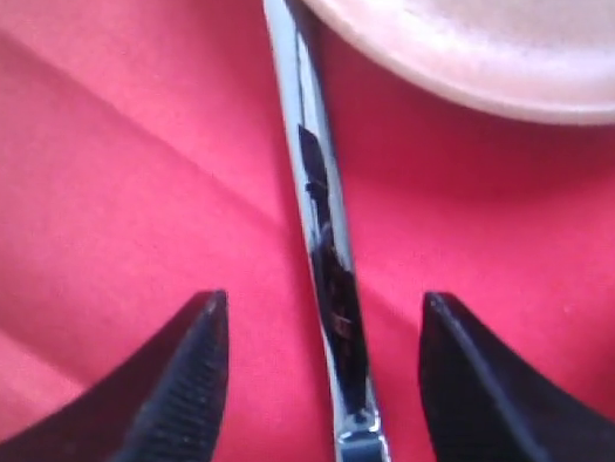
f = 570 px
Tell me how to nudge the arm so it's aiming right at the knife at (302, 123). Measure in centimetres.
Just 0.6 cm to the left and 3.9 cm up.
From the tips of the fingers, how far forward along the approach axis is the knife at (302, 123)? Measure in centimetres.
That'd be 2.1 cm.
